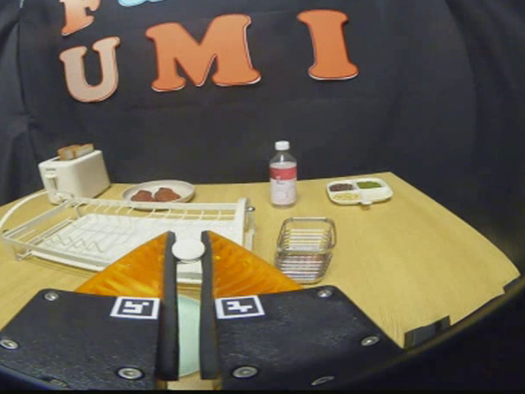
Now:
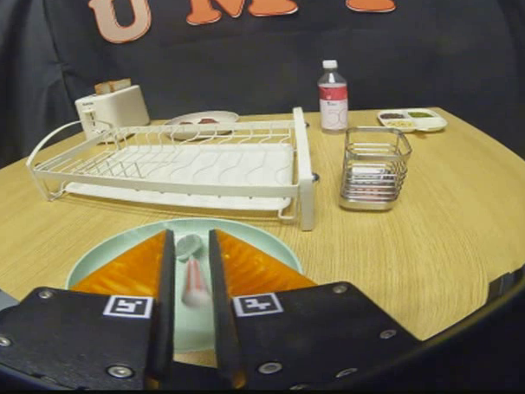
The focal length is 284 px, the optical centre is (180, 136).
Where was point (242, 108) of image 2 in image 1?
[198, 178]
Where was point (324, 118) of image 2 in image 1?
[273, 194]
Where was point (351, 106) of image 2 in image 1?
[301, 180]
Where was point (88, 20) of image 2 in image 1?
[58, 73]
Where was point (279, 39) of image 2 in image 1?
[239, 109]
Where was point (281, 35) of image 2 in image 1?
[242, 106]
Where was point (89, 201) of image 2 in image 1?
[52, 266]
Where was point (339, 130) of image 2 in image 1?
[286, 205]
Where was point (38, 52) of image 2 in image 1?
[7, 100]
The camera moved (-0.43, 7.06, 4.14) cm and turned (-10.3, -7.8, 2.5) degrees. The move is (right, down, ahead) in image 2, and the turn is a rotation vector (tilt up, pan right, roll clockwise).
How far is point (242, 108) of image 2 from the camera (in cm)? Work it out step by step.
Match in image 1: (198, 178)
Lens distortion: too large to triangulate
Depth: about 86.4 cm
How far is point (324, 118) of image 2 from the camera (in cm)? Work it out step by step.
Match in image 1: (273, 194)
Lens distortion: too large to triangulate
Depth: about 56.1 cm
